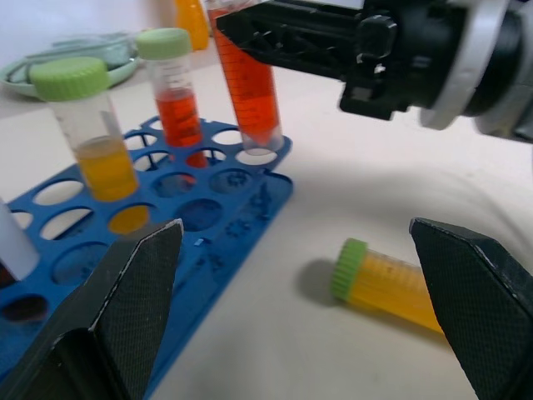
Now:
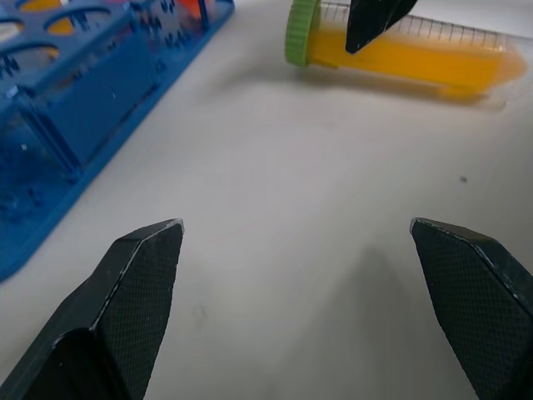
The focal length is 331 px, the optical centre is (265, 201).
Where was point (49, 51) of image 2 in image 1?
hidden
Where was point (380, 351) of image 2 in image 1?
out of view
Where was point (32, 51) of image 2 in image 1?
hidden
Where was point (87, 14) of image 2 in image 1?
hidden
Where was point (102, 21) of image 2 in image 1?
hidden
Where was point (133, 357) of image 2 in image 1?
on the gripper
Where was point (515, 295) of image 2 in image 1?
on the gripper
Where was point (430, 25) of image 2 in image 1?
hidden
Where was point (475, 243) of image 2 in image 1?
on the gripper
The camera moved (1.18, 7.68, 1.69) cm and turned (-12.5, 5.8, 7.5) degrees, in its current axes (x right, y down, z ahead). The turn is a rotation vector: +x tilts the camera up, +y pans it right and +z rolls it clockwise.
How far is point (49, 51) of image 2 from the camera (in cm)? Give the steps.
Same point in image 1: hidden, so can't triangulate
Depth by eye ≈ 12.4 cm
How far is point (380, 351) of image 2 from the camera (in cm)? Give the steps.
Same point in image 1: out of view, so can't triangulate
Depth by eye ≈ 8.9 cm
